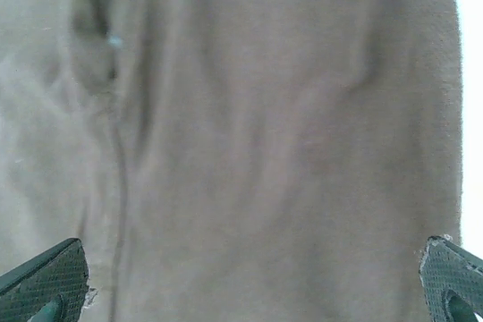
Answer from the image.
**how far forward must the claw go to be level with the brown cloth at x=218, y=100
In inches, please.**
5.2 in

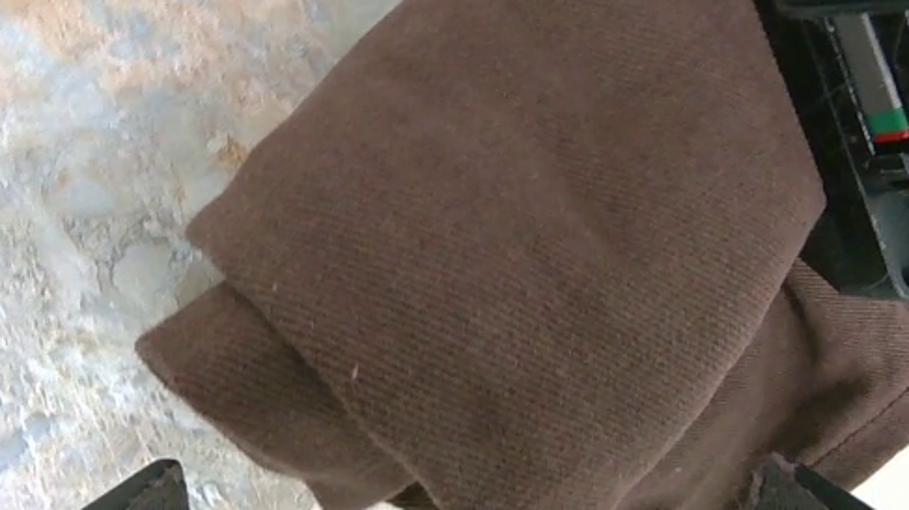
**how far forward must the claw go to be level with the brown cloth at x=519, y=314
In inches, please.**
0.9 in

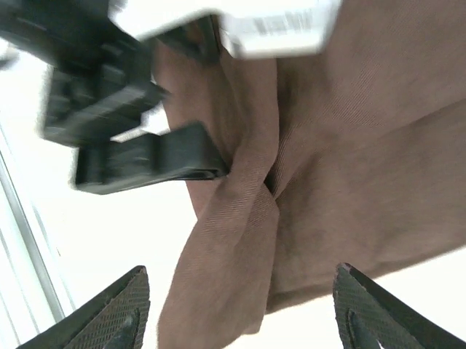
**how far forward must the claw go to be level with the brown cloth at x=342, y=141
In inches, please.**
4.6 in

